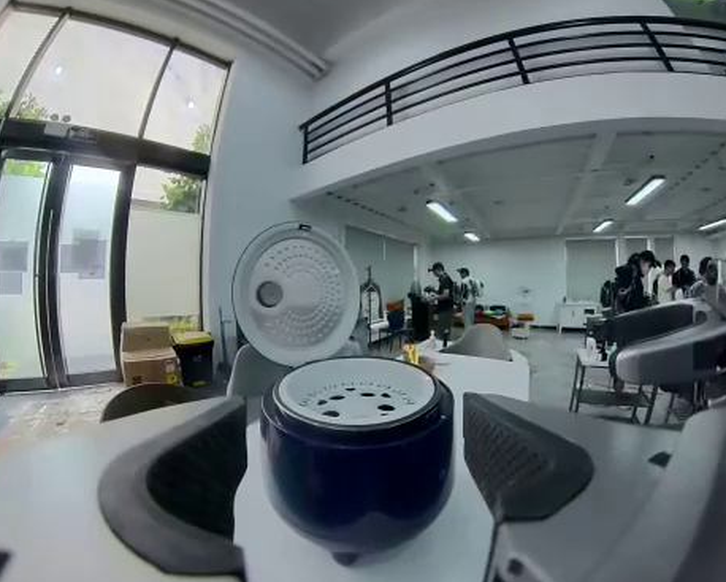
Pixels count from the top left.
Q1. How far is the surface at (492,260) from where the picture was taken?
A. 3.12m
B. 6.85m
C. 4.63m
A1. B

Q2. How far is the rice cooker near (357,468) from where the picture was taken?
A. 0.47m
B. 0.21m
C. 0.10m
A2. B

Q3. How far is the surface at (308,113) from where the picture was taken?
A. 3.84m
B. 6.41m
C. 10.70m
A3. A

